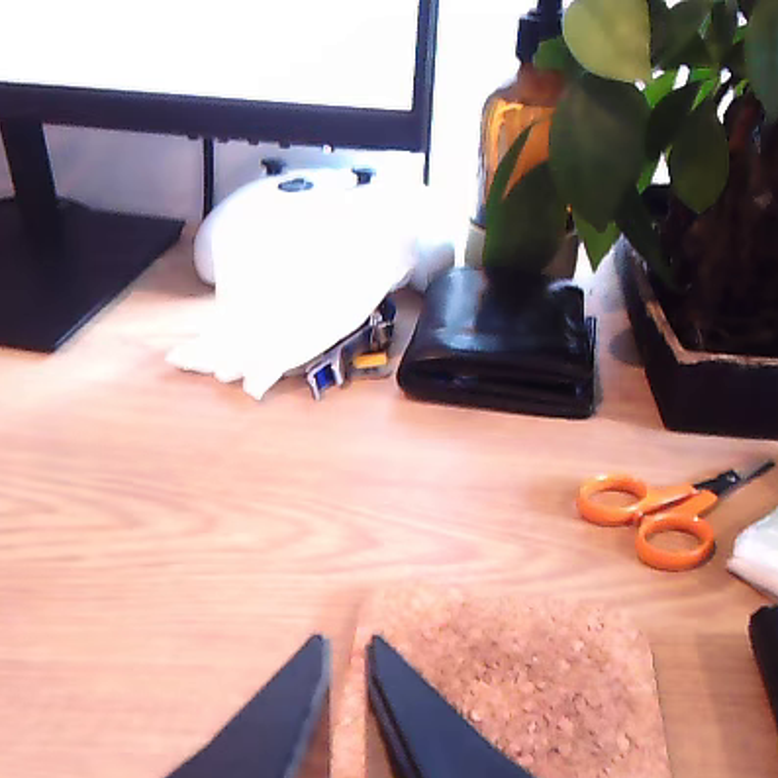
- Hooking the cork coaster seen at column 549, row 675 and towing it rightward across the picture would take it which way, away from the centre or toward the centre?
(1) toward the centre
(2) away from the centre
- (2) away from the centre
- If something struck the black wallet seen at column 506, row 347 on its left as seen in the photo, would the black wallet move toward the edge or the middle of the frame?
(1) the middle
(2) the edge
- (2) the edge
